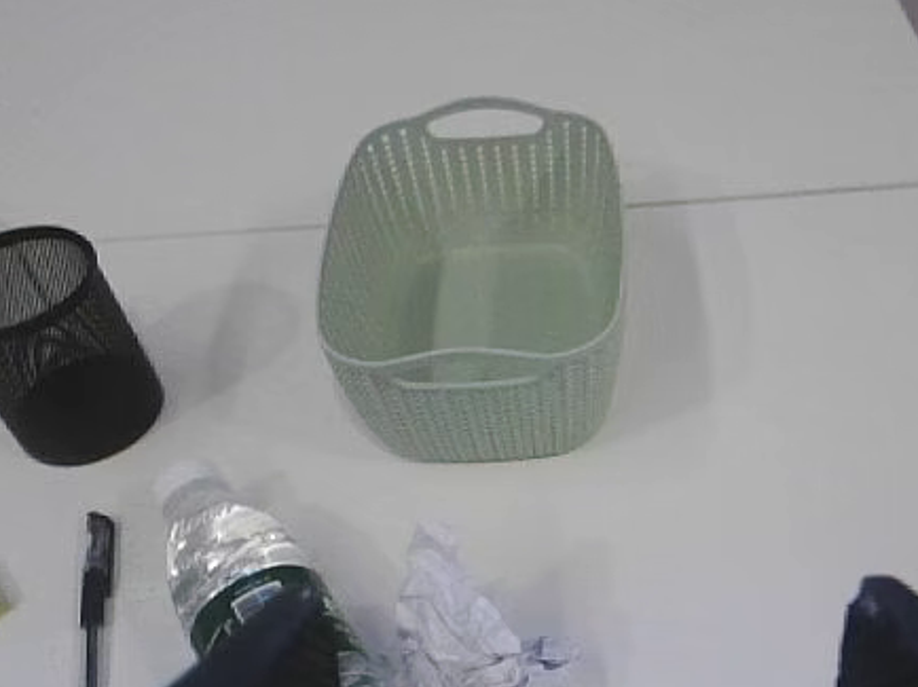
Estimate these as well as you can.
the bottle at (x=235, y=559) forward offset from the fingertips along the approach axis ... 28.7 centimeters
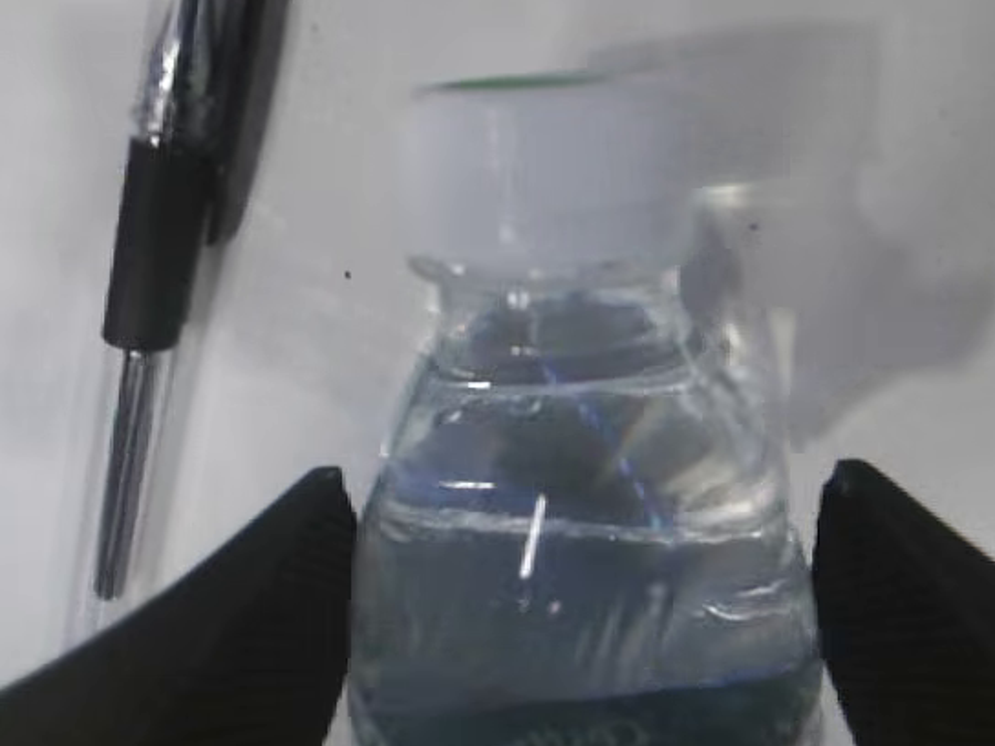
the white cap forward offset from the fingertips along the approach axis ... 2.6 centimeters
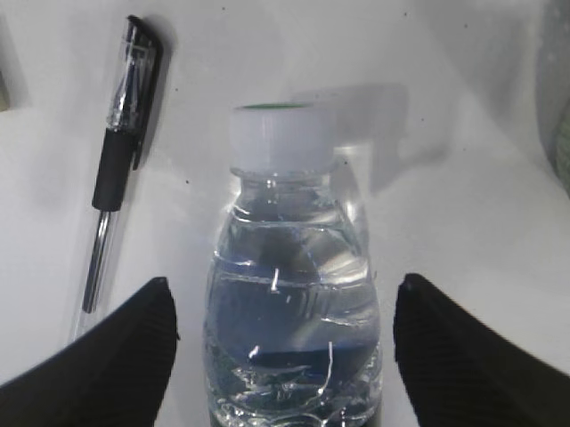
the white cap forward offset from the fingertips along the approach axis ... 5.5 centimeters
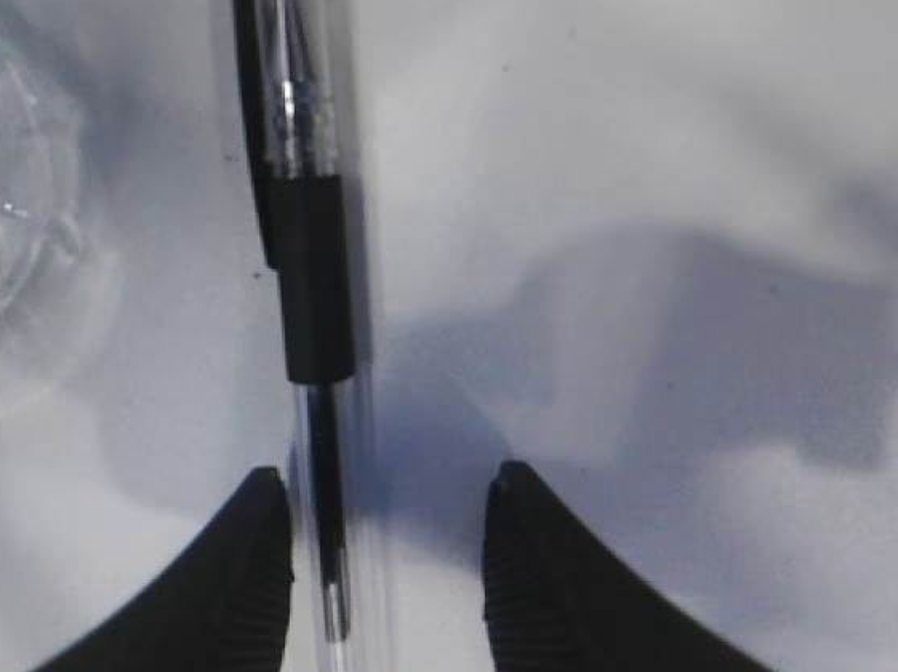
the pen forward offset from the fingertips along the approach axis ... 1.7 centimeters
